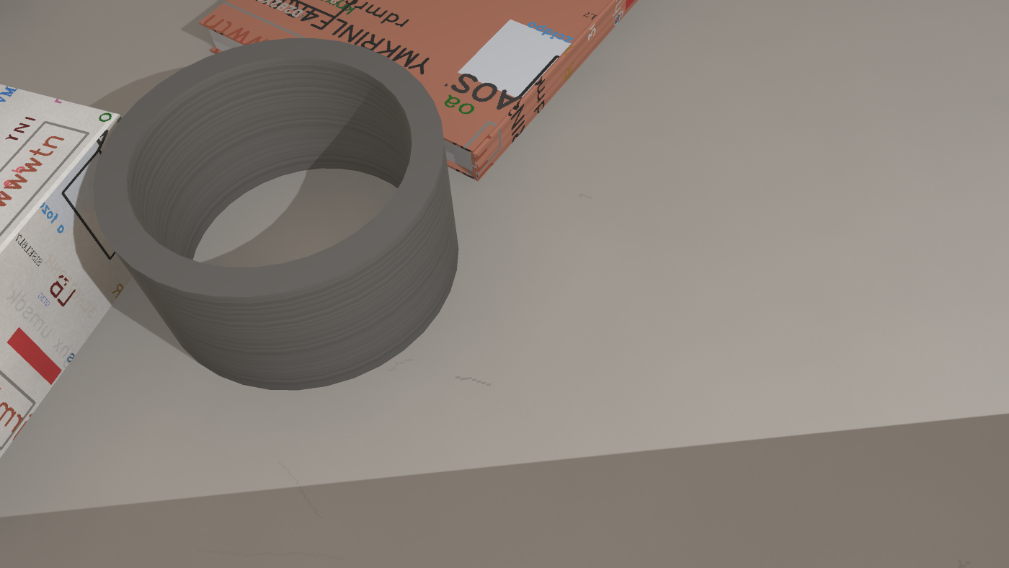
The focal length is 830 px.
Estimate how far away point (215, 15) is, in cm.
31.1
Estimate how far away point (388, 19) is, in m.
0.306
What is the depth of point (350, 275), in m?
0.203
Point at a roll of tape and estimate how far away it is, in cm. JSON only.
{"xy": [253, 143], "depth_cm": 26.7}
